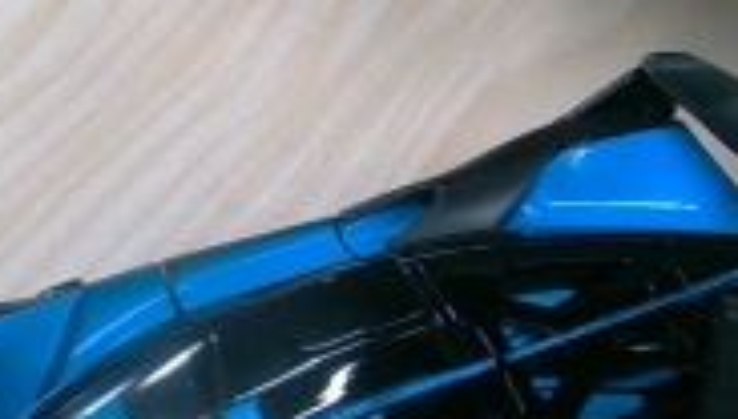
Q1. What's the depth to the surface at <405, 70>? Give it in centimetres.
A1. 17.1 centimetres

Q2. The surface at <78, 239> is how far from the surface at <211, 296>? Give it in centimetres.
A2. 4.0 centimetres

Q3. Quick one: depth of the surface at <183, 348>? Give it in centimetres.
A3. 10.1 centimetres

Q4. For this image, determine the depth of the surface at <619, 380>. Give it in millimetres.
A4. 104 millimetres

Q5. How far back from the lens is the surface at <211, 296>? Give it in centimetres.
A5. 10.9 centimetres

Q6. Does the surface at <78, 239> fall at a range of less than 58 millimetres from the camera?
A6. No

